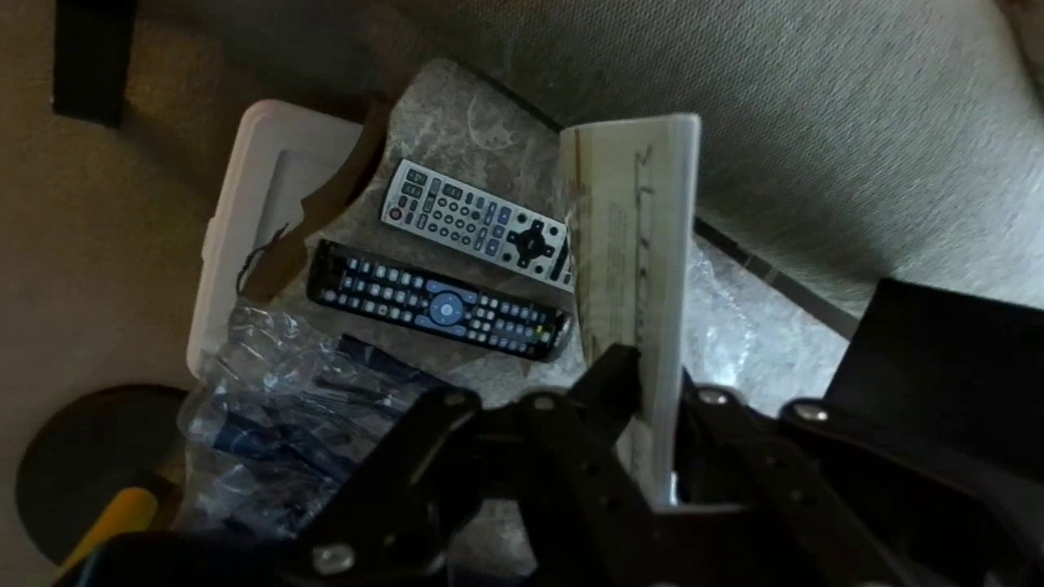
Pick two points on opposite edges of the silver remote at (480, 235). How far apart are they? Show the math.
Physical size: about 5.0 cm
Edge pixels: (472, 257), (495, 196)
Size in the image = sqrt((495 - 472)^2 + (257 - 196)^2) = 65 px
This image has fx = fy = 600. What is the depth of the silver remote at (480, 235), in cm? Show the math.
Distance from the camera = focal length * physical size / size in the image = 600 * 5.0 / 65 = 46.2 cm
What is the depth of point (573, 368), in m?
0.510
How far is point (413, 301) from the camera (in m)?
0.446
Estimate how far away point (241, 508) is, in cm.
42.2
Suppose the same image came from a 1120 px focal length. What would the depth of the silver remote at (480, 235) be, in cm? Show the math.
Distance from the camera = focal length * physical size / size in the image = 1120 * 5.0 / 65 = 86.2 cm
